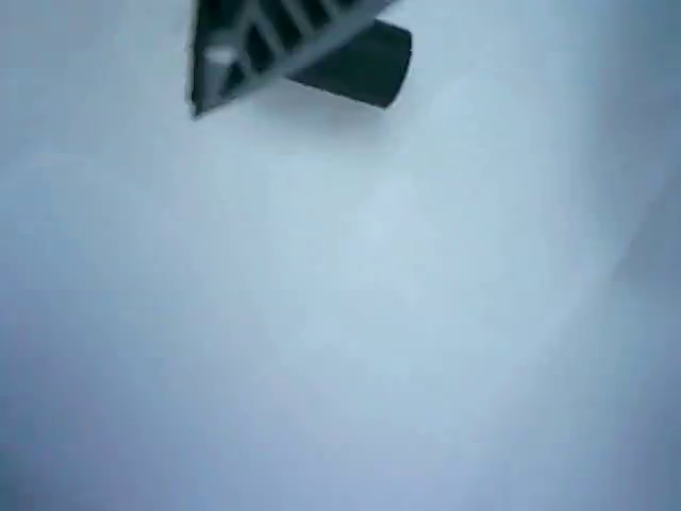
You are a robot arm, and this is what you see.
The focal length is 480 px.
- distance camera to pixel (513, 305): 0.228 m
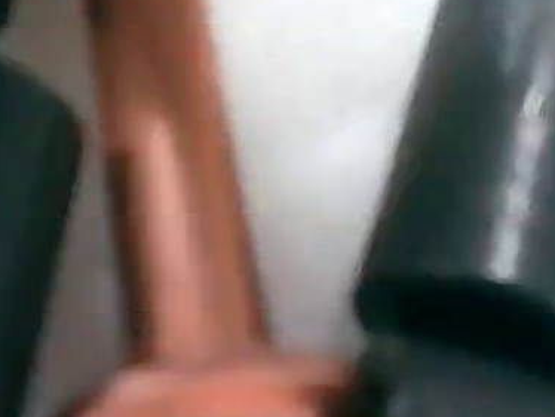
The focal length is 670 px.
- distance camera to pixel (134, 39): 0.108 m
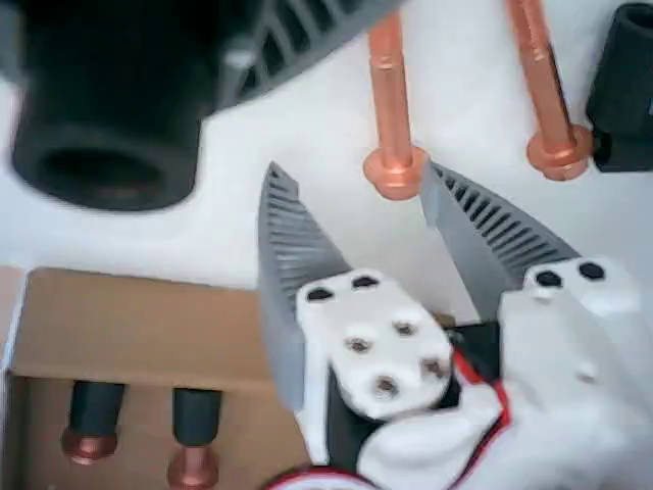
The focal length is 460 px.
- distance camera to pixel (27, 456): 0.276 m
